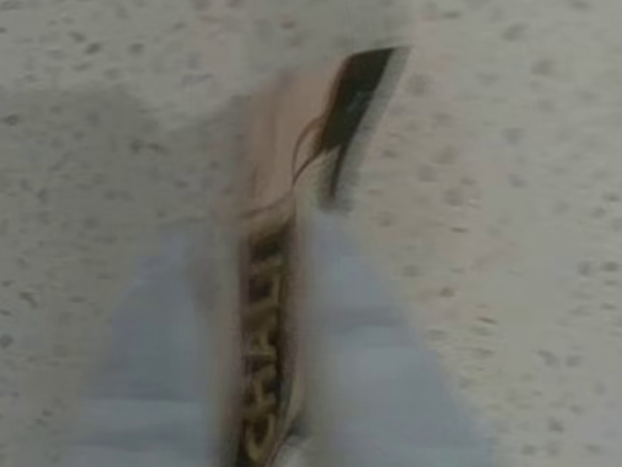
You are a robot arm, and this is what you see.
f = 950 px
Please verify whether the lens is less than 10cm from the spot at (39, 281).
No.
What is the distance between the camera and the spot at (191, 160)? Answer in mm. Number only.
204
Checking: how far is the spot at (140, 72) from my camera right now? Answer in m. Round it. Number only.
0.20
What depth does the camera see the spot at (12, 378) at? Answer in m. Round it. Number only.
0.23
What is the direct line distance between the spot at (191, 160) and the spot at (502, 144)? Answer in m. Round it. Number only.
0.06
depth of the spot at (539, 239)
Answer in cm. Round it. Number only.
21
